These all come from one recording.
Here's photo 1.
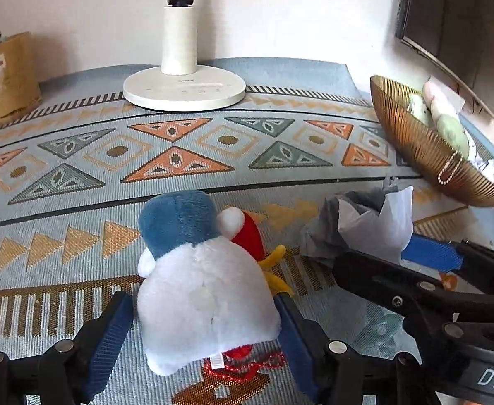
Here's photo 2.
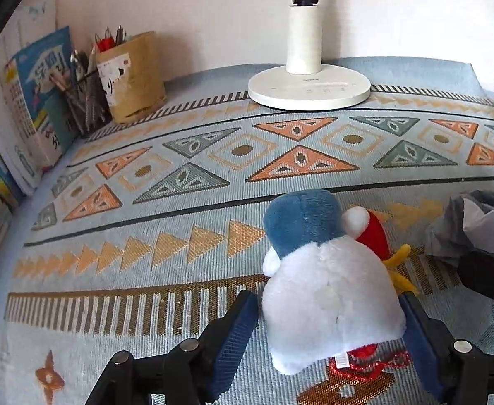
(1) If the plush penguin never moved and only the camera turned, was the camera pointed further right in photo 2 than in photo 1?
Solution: no
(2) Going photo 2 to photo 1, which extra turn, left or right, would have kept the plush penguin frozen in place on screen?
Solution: left
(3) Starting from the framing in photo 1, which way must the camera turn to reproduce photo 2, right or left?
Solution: left
